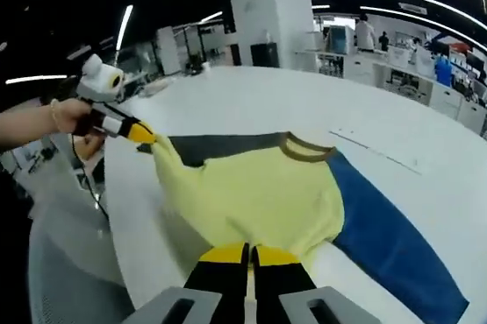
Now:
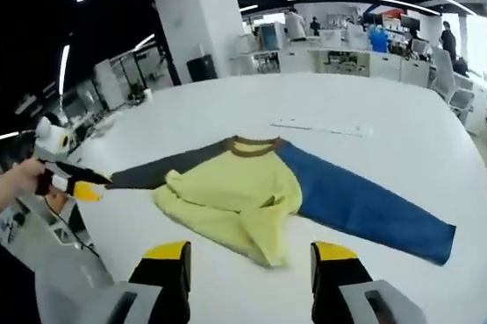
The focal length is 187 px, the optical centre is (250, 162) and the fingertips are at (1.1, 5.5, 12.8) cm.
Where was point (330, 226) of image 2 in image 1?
[362, 267]
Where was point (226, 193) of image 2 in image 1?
[265, 195]
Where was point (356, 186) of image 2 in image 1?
[399, 229]
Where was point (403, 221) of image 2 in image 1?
[430, 284]
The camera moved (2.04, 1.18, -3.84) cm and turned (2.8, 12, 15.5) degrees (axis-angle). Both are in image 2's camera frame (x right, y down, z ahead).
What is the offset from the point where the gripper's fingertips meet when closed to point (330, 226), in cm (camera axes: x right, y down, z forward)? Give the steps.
Match in image 1: (362, 267)
Lens distortion: too large to triangulate
Depth ≈ 26.4 cm
Right of the camera ≈ 12.7 cm
Down from the camera ≈ 10.1 cm
From the fingertips = (right, down, depth) - fingertips = (12.7, 10.1, 26.4) - (1.1, 5.5, 12.8) = (11.6, 4.6, 13.6) cm
Between the fingers? no
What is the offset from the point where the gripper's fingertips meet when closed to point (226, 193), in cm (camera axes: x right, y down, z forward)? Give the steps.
Match in image 1: (265, 195)
Lens distortion: too large to triangulate
Depth ≈ 36.1 cm
Right of the camera = (x - centre x) * depth / focal length = (226 - 250) * 36.1 / 187 = -4.6 cm
Down from the camera = (y - centre y) * depth / focal length = (193 - 162) * 36.1 / 187 = 6.0 cm
From the fingertips = (right, down, depth) - fingertips = (-4.6, 6.0, 36.1) - (1.1, 5.5, 12.8) = (-5.7, 0.5, 23.3) cm
Between the fingers? no
